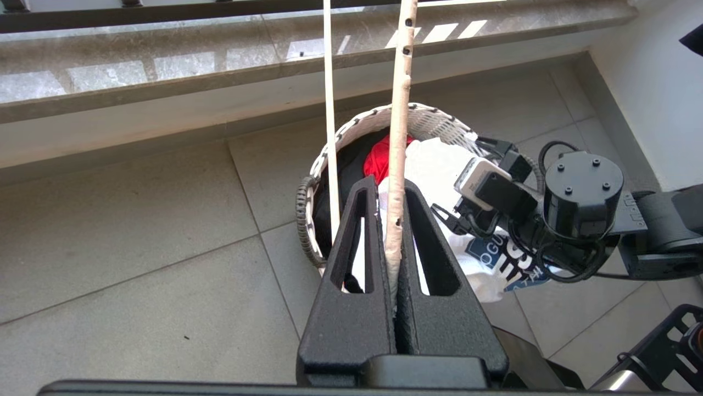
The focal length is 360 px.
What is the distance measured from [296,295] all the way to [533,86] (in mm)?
1104

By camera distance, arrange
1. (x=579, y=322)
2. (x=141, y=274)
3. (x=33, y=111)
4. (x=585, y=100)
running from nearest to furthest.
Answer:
(x=33, y=111) < (x=141, y=274) < (x=579, y=322) < (x=585, y=100)

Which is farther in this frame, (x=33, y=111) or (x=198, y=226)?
(x=198, y=226)

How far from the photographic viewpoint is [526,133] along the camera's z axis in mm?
1206

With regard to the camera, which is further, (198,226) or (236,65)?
(198,226)

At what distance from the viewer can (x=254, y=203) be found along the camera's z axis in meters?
0.81

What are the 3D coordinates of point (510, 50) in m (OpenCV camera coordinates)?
(0.455, -0.436, 1.015)

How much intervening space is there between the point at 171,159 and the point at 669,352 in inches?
37.73

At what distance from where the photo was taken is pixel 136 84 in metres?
0.52

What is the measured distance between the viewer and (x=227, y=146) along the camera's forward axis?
820 mm

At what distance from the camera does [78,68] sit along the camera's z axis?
0.49 meters

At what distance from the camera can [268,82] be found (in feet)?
2.26

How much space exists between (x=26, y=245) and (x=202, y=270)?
0.995ft

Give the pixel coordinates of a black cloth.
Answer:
[343, 170]

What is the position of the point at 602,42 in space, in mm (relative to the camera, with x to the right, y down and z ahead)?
(895, -571, 1257)

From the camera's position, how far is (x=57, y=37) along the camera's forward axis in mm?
490

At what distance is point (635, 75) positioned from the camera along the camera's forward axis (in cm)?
121.3

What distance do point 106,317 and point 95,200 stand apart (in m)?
0.23
